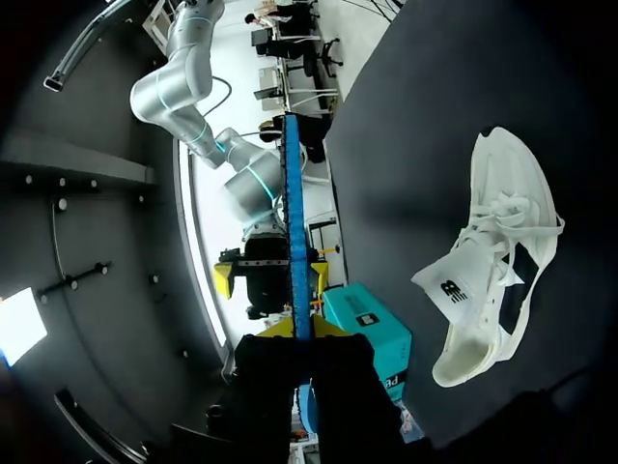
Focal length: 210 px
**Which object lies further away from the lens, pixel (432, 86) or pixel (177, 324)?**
Pixel (177, 324)

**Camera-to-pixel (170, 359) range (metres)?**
2.30 m

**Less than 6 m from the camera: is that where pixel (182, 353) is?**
Yes

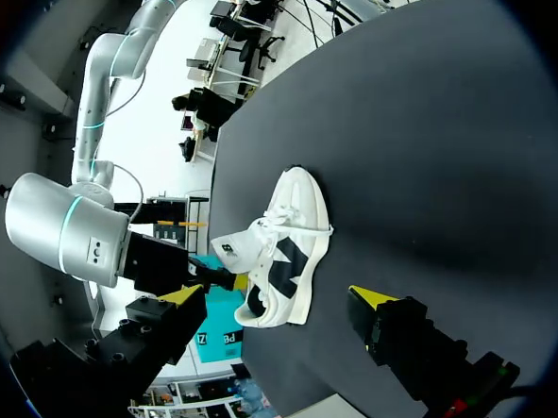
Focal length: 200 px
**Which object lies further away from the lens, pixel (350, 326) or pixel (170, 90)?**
Pixel (170, 90)

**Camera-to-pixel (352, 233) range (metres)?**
0.27 m

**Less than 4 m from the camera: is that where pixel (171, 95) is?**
Yes

